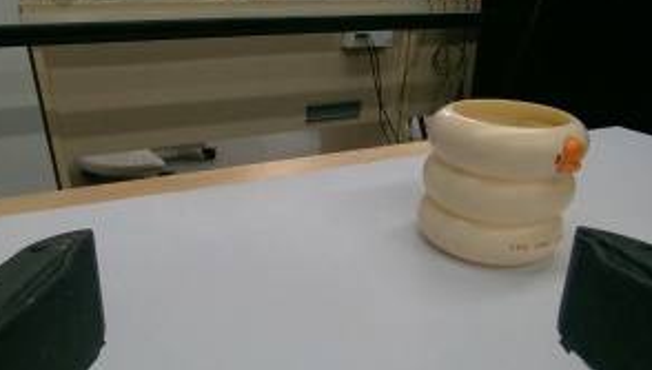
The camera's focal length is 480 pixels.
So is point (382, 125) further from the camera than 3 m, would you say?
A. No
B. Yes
A. No
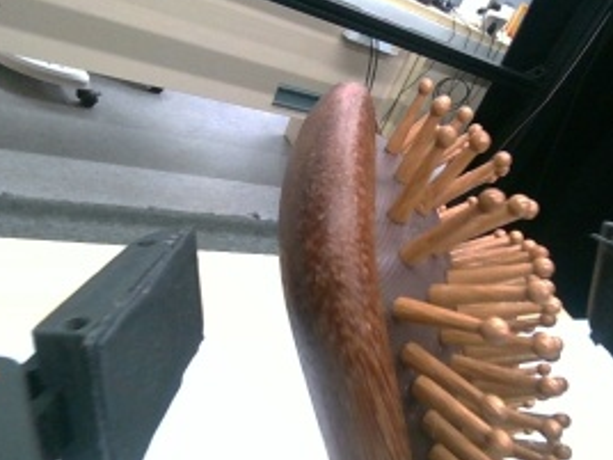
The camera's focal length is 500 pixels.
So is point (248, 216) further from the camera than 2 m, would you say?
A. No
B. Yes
A. No
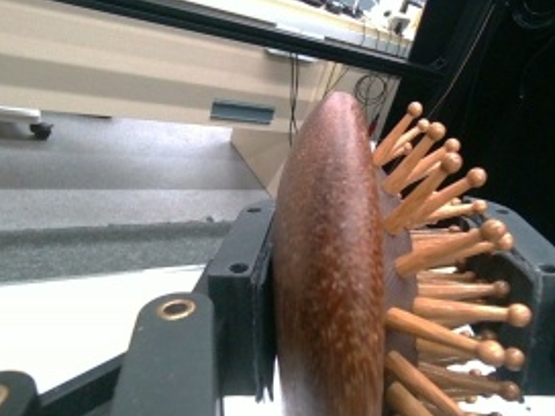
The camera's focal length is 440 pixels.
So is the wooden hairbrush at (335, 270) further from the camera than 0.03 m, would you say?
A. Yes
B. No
A. Yes
